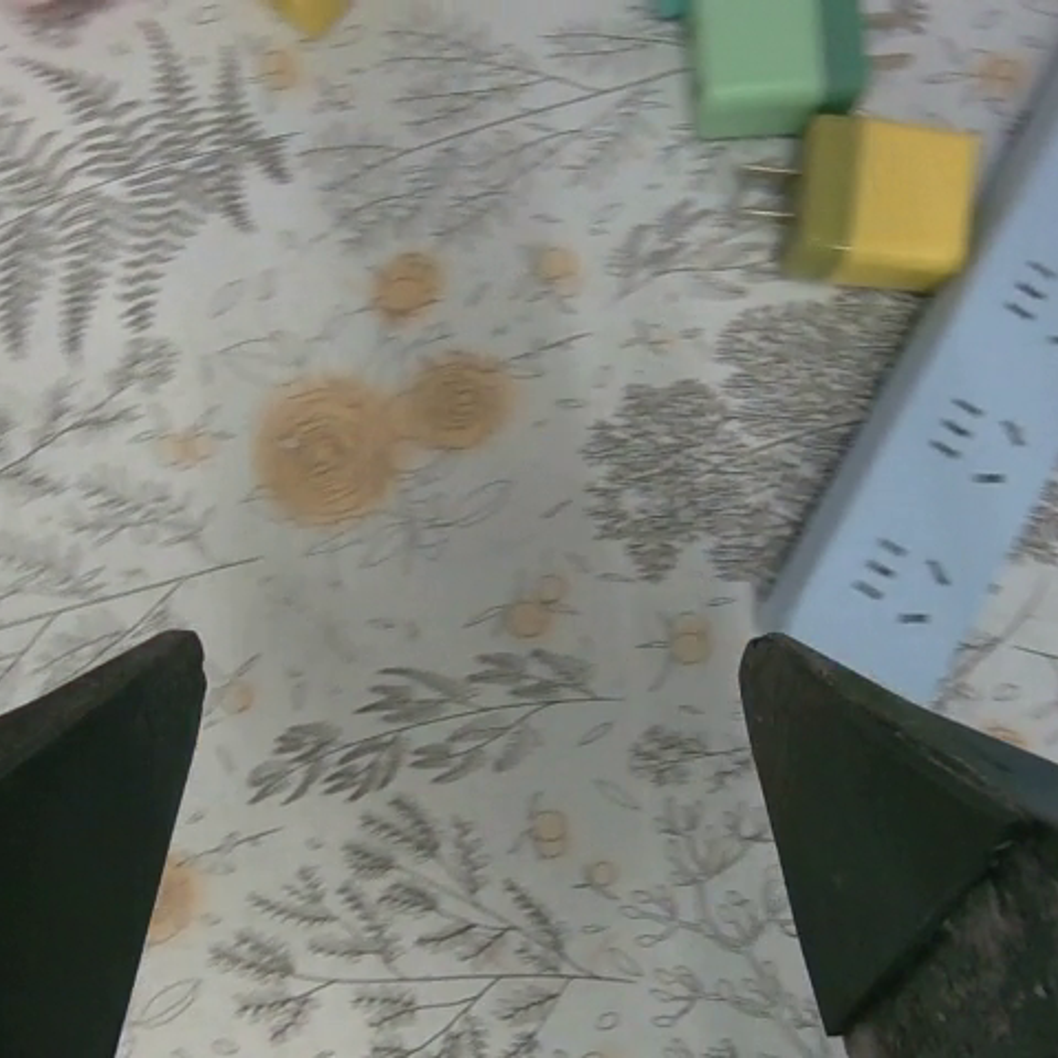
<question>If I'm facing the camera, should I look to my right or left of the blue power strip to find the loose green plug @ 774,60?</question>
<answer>right</answer>
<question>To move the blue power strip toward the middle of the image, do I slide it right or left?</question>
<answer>left</answer>
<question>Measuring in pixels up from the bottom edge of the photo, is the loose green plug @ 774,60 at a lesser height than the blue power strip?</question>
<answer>no</answer>
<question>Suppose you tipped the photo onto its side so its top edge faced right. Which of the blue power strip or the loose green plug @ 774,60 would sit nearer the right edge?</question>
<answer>the loose green plug</answer>
